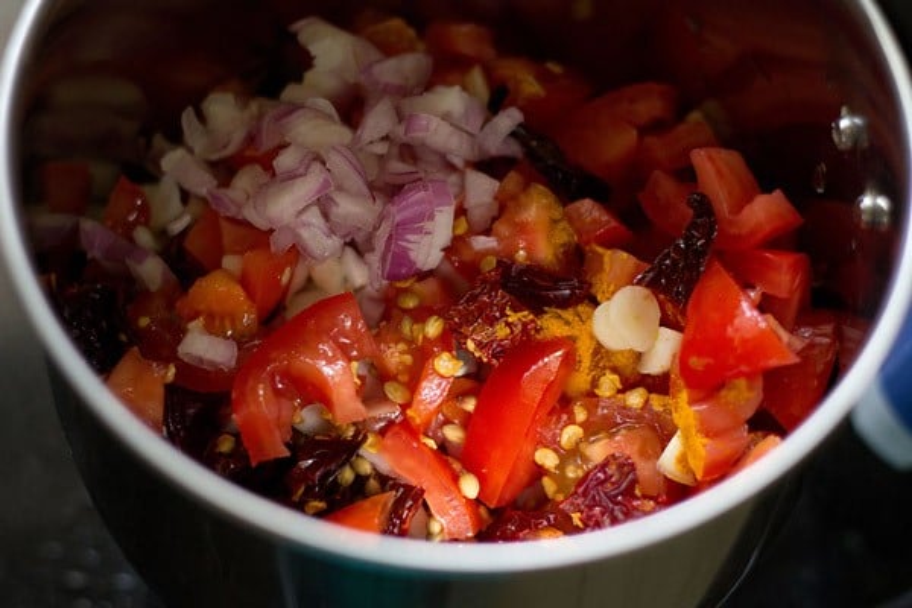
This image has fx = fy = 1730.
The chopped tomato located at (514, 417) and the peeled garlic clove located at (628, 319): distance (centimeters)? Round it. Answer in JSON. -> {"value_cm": 2}
